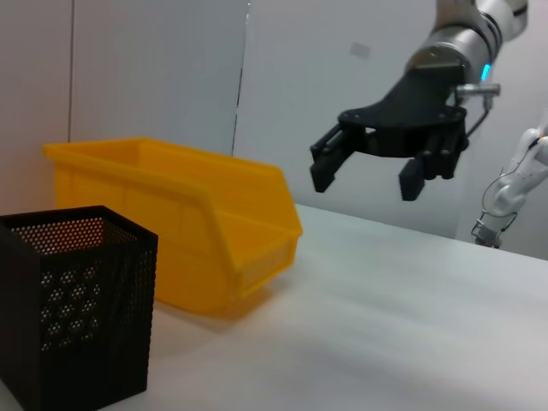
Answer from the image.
The bin at x=172, y=223 lies at roughly 438 mm from the camera.
From where the picture was taken, the pen holder at x=78, y=300 is about 293 mm away.
distance from the bin at x=172, y=223 to the pen holder at x=78, y=300 is roughly 152 mm
Between pixel x=517, y=266 and pixel x=330, y=198, the more distant from the lens is pixel x=330, y=198.
The camera depth at pixel x=126, y=340 is 324 mm.
Of pixel x=24, y=209 and pixel x=515, y=157, the one farther from the camera is pixel x=515, y=157.
In terms of distance to the camera, between pixel x=306, y=68 and pixel x=85, y=145 the larger belongs to pixel x=306, y=68.
